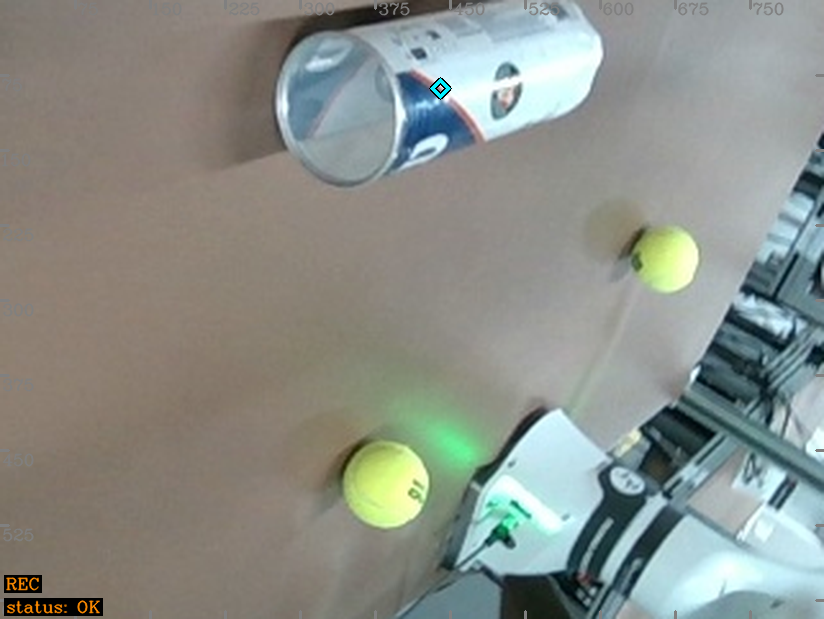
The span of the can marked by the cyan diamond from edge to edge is 7.0 cm.
